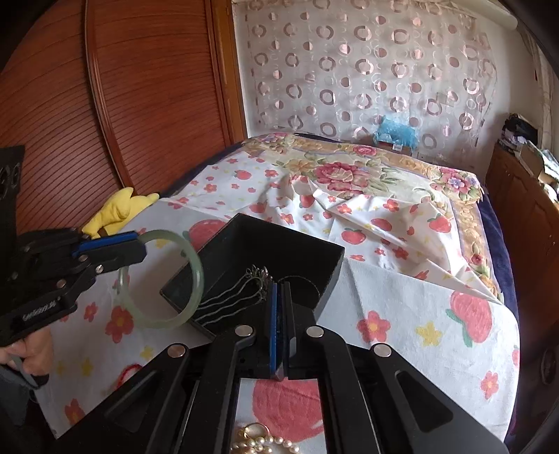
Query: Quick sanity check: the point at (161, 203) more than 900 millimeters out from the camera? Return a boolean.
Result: False
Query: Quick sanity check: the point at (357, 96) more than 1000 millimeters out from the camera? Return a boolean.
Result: True
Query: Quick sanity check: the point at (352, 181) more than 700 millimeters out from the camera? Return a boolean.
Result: True
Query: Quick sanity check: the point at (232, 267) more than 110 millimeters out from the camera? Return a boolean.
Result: True
